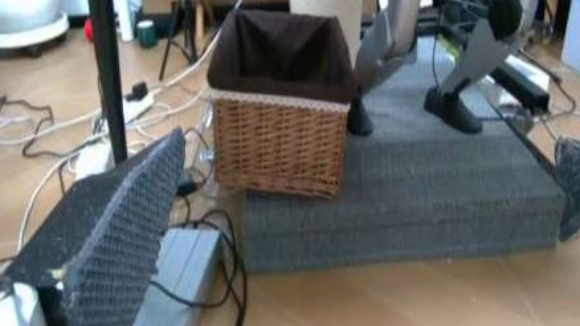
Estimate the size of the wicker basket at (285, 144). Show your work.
Physical size: about 28.8 cm
Opposite edges: (215, 137), (343, 150)
Apparent size = sqrt((343 - 215)^2 + (150 - 137)^2) = 129 px
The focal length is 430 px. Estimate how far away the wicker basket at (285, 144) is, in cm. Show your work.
Distance from the camera = focal length * physical size / apparent size = 430 * 28.8 / 129 = 96.0 cm
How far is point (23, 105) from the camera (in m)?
1.725
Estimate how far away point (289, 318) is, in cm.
90.8
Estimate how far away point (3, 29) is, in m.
2.035
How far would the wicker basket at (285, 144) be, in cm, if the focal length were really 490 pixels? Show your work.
Distance from the camera = focal length * physical size / apparent size = 490 * 28.8 / 129 = 109.4 cm
